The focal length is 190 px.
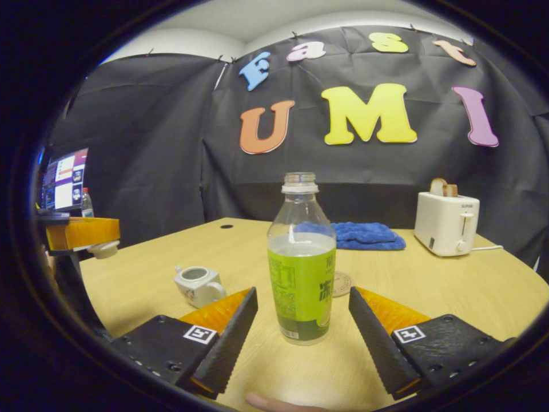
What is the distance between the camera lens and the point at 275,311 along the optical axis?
0.227m

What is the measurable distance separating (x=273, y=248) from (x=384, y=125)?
66.8 cm

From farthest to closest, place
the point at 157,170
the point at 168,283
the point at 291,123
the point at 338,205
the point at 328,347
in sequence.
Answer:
the point at 157,170, the point at 291,123, the point at 338,205, the point at 168,283, the point at 328,347

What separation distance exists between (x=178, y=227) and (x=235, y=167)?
55.0cm

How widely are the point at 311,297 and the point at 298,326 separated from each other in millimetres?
49

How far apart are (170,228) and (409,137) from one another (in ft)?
4.234

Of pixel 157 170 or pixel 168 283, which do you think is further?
pixel 157 170

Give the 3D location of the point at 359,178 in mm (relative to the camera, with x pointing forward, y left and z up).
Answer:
(598, -302, 116)

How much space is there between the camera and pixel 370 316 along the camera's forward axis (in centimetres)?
8.3

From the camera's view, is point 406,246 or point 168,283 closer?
point 168,283

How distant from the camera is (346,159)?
625mm

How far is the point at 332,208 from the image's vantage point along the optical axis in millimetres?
678

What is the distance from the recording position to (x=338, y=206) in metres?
0.664

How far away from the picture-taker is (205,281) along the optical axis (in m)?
0.220

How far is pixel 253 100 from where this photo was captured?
3.046 ft

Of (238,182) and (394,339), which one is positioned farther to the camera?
(238,182)

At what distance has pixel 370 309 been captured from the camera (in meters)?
0.090

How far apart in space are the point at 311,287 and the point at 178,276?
203 millimetres

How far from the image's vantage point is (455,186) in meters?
0.288

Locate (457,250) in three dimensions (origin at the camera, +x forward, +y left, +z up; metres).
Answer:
(0.248, -0.409, -0.115)

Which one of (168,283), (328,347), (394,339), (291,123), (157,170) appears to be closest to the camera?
(394,339)

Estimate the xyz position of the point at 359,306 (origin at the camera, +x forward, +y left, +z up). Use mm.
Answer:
(101, -57, -81)

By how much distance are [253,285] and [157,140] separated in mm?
1126
